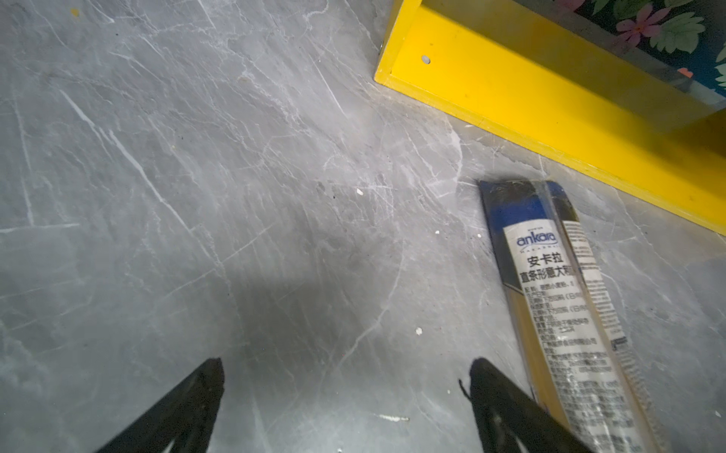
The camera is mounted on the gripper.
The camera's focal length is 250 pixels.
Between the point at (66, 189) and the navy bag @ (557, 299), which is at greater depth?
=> navy bag @ (557, 299)
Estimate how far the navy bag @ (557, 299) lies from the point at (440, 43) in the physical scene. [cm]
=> 24.3
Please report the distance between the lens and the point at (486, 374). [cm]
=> 8.5
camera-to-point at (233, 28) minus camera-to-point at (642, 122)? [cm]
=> -9.0
